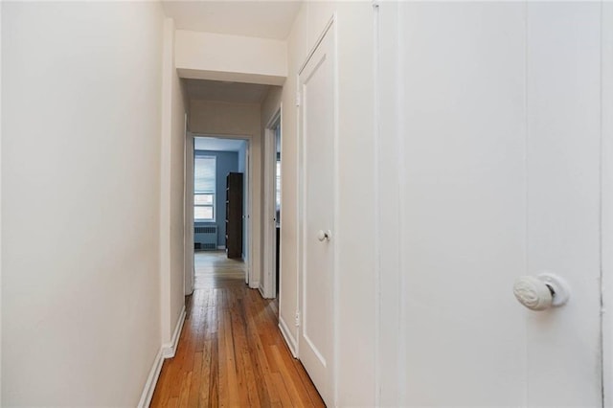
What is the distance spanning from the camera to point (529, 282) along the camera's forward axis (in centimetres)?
60

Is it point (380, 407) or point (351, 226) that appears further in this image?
point (351, 226)

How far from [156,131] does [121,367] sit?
1.42 metres

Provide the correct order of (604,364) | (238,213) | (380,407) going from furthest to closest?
(238,213) → (380,407) → (604,364)

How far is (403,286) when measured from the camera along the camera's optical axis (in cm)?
107

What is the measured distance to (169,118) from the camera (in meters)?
2.45

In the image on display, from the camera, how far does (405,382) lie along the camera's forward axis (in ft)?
3.47

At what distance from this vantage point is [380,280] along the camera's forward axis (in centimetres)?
121

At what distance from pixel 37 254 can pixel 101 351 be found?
549 millimetres

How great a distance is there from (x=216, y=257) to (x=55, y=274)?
21.8 feet

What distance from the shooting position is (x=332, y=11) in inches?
66.8

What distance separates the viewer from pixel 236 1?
227cm

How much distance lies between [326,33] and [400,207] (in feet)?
3.88

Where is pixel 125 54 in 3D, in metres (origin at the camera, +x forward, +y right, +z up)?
(1.44, -0.76, 0.63)

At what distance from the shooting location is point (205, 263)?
21.1ft

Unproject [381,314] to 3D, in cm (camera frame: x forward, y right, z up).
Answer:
(120, 26, -39)

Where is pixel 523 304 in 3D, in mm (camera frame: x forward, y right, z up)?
(606, 385, -178)

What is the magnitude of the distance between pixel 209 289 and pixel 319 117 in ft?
10.6

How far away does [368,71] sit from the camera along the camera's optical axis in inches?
51.3

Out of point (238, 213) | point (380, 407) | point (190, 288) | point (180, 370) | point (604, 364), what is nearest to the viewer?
point (604, 364)

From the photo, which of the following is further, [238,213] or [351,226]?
[238,213]

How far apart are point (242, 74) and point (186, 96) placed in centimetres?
113

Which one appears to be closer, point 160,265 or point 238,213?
point 160,265
